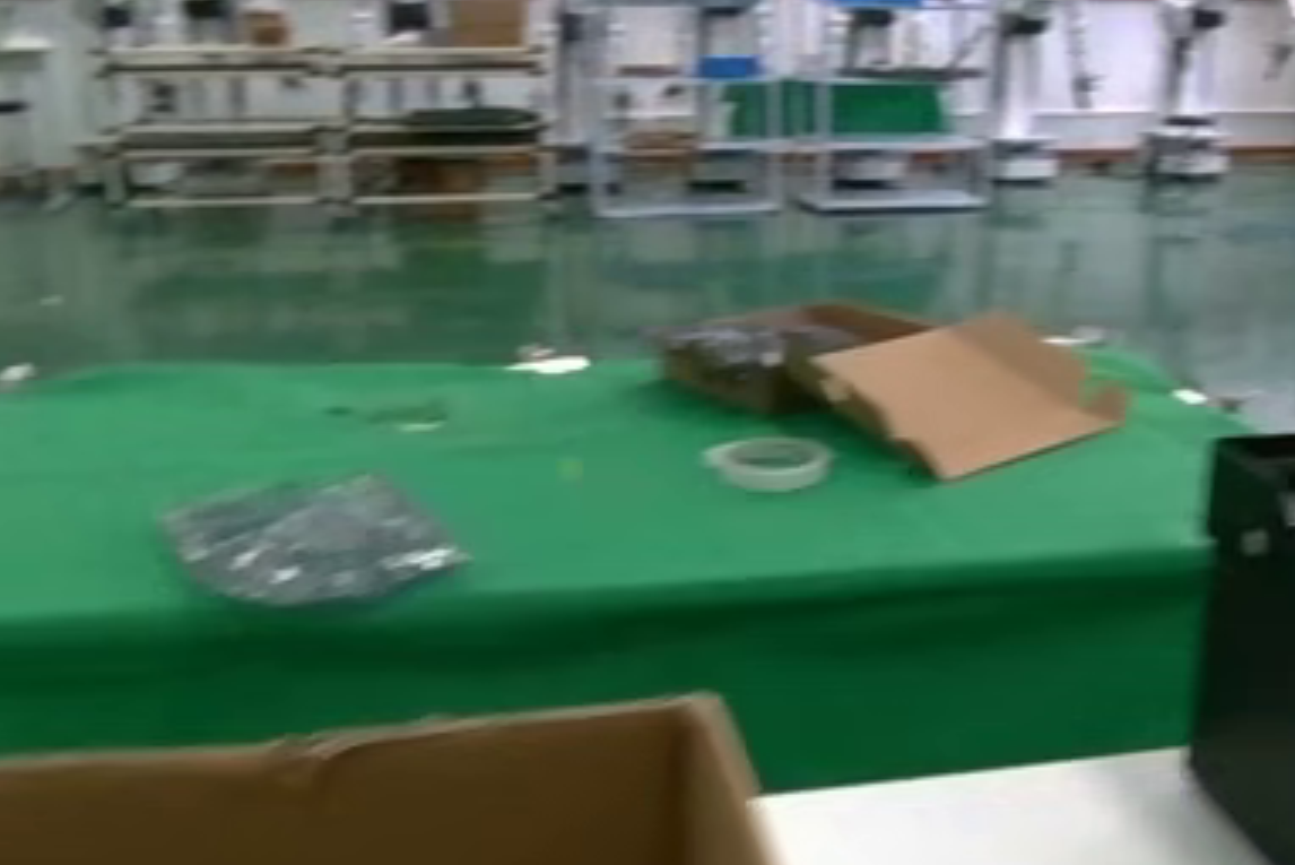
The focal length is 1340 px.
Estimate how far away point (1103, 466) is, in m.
1.094
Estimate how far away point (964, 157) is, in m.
7.047
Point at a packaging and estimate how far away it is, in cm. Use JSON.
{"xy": [967, 398], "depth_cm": 118.0}
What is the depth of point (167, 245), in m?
5.668
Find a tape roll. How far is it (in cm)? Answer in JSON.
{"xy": [757, 466], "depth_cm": 107.4}
